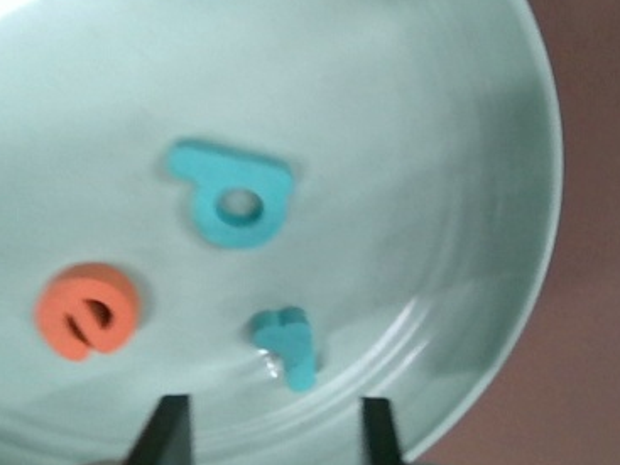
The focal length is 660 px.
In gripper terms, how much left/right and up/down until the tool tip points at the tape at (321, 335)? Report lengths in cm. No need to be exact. I don't see the tape anywhere in the frame.
